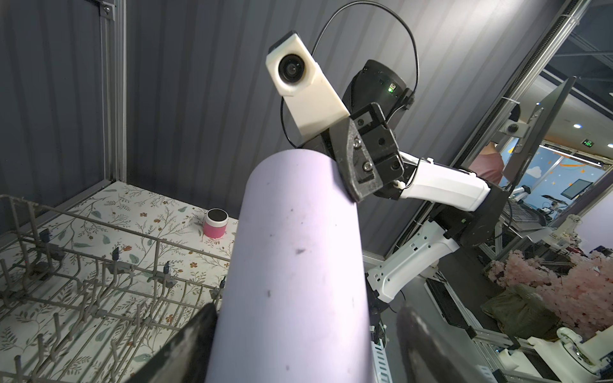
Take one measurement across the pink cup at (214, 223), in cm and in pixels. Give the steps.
Real size ≈ 7.9 cm
Edge pixels: (211, 237), (218, 209)
Apparent size = √((218 − 211)² + (237 − 209)²) = 29 px
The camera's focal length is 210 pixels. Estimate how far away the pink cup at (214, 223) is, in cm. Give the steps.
Distance = focal length × real size ÷ apparent size = 210 × 7.9 ÷ 29 = 57.2 cm
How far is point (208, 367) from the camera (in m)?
0.076
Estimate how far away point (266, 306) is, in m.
0.074
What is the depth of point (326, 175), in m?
0.130
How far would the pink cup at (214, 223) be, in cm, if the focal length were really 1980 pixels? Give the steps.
Distance = focal length × real size ÷ apparent size = 1980 × 7.9 ÷ 29 = 539.4 cm
